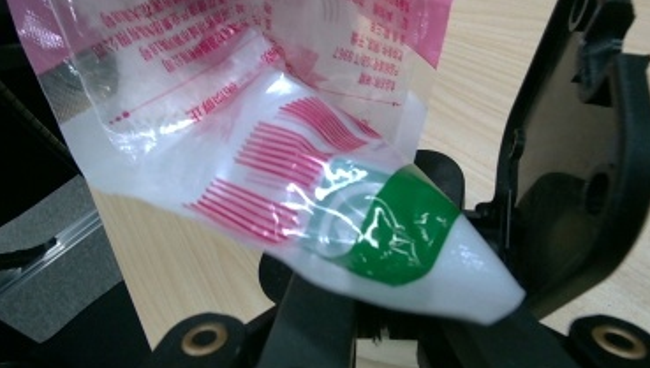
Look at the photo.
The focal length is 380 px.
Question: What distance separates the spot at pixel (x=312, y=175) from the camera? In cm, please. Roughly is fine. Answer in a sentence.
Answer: From the lens, the spot at pixel (x=312, y=175) is about 7 centimetres away.

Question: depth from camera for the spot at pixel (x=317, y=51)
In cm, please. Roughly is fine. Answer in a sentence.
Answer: The spot at pixel (x=317, y=51) is at a depth of 12 centimetres.

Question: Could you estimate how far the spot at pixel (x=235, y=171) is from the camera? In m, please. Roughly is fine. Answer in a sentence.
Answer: From the lens, the spot at pixel (x=235, y=171) is about 0.07 metres away.

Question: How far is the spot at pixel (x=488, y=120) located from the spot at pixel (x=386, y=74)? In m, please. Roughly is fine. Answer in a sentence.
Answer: The segment joining the spot at pixel (x=488, y=120) and the spot at pixel (x=386, y=74) has a length of 0.16 metres.

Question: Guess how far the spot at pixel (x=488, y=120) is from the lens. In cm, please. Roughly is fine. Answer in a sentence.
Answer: The spot at pixel (x=488, y=120) appears at a camera distance of 26 centimetres.

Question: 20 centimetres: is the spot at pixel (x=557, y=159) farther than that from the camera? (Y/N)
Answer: N.

